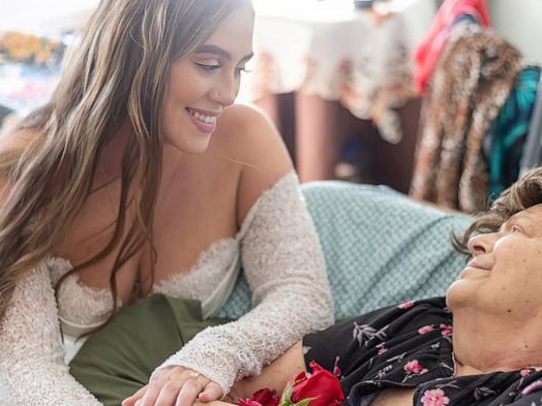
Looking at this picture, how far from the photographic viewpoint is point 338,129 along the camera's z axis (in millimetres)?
2241

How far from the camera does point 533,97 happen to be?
6.77 ft

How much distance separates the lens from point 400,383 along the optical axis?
43.4 inches

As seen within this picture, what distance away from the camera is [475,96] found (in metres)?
2.12

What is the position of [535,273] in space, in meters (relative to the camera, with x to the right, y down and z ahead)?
(0.30, 0.08, 1.05)

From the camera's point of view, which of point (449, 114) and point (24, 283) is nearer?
point (24, 283)

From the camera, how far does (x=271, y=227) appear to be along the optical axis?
134 cm

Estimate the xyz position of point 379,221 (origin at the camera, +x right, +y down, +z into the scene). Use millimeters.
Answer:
(178, 31, 1528)

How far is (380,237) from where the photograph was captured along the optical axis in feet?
4.96

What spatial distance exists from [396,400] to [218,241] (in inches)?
14.7

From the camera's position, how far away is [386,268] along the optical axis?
147 cm

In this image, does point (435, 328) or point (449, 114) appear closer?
point (435, 328)

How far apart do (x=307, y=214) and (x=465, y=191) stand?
84 centimetres

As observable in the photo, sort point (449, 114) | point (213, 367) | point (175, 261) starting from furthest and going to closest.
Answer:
point (449, 114) → point (175, 261) → point (213, 367)

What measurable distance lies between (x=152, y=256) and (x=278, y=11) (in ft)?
2.16

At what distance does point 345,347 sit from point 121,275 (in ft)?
1.04

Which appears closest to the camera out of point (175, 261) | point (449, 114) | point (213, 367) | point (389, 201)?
point (213, 367)

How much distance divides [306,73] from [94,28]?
64cm

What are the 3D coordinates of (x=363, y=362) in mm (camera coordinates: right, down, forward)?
(119, 204, 1188)

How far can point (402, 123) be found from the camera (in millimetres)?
2484

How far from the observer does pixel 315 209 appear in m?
1.56

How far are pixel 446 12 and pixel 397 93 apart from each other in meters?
0.24
